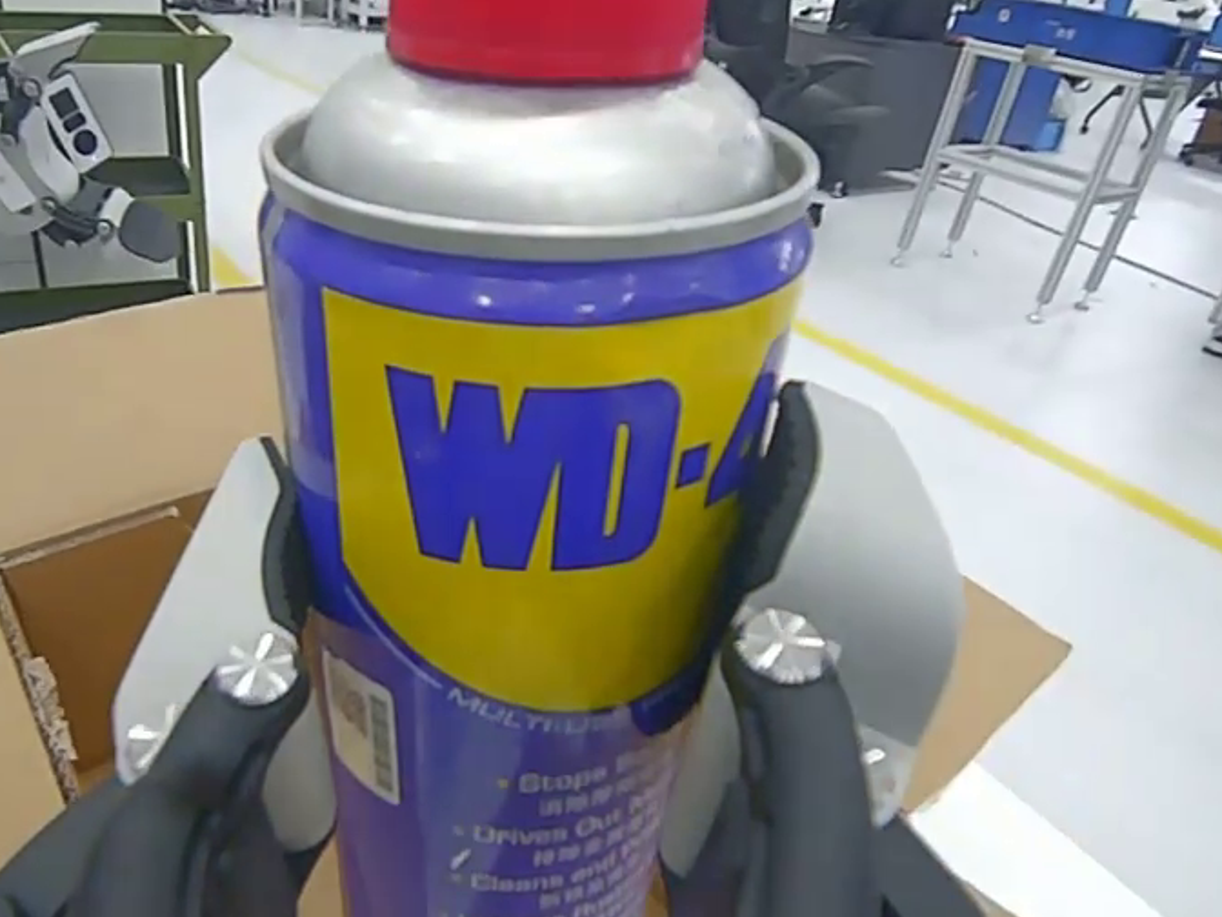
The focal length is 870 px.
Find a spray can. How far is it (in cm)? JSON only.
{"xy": [535, 233], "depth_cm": 7.7}
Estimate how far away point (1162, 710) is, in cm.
145.1
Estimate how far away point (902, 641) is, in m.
0.087
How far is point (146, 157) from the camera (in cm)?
187.0
